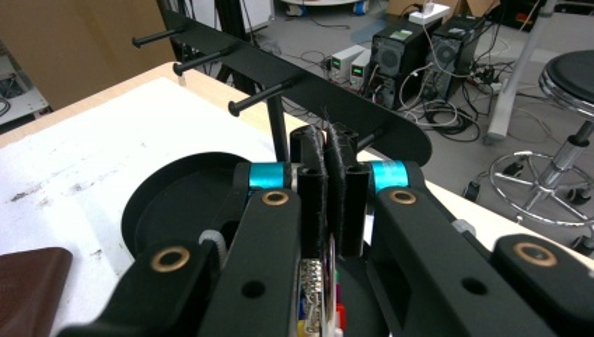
From this vantage point, how far off is the spot at pixel (248, 238)? (Unit: centimeters)
Answer: Around 6.2 centimetres.
Could you estimate how far the rack bar near (308, 84) is from the camera? (Unit: centimeters)
Answer: The camera is 17.3 centimetres from the rack bar near (308, 84).
I'm trying to tell which is farther from the camera, the spot at pixel (86, 257) or the spot at pixel (32, 90).
Answer: It's the spot at pixel (32, 90).
